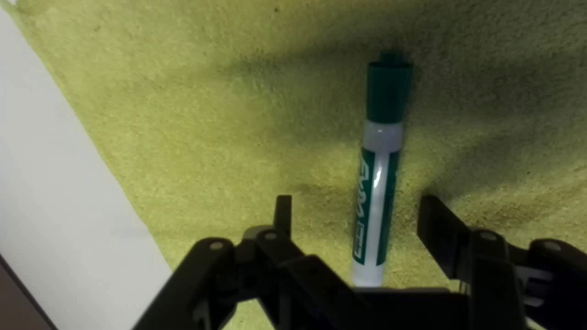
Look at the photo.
<question>Give me the width of the green cap at (388, 71), please.</question>
<answer>Somewhere near 17 mm.</answer>
<question>In the real world, how long is the green cap at (388, 71)?</question>
<answer>Roughly 29 mm.</answer>
<question>Give me the range from the camera to the green cap at (388, 71).</question>
<answer>I'd say 130 mm.</answer>
